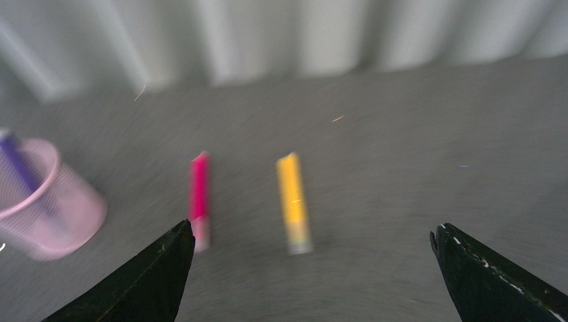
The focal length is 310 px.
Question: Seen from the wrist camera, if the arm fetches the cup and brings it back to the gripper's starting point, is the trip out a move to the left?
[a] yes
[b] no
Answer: a

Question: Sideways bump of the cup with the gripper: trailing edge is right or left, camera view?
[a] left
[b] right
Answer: b

